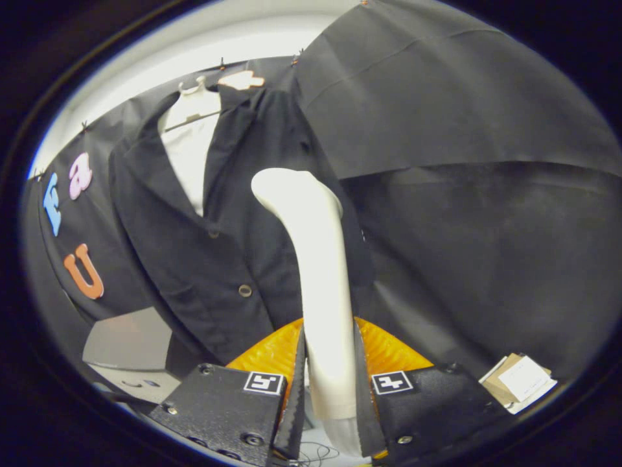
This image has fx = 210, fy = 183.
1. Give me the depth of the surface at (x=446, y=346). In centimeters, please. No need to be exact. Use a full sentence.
Seen from the camera, the surface at (x=446, y=346) lies at a depth of 59 cm.
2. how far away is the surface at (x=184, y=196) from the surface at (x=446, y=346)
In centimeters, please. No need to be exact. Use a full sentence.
The distance from the surface at (x=446, y=346) to the surface at (x=184, y=196) is 99 cm.
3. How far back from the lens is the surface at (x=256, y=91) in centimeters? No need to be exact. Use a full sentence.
The scene depth at the surface at (x=256, y=91) is 31 cm.
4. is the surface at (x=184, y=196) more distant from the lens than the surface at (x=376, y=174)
Nope.
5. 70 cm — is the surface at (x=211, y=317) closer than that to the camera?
Yep.
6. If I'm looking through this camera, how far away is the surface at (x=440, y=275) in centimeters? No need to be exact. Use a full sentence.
The surface at (x=440, y=275) lies at roughly 50 cm from the camera.
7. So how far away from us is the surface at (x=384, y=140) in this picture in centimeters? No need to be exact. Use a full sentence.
The distance between the lens and the surface at (x=384, y=140) is 46 cm.
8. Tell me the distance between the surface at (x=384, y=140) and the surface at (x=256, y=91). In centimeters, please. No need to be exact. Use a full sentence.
The real-world distance between the surface at (x=384, y=140) and the surface at (x=256, y=91) is approximately 34 cm.
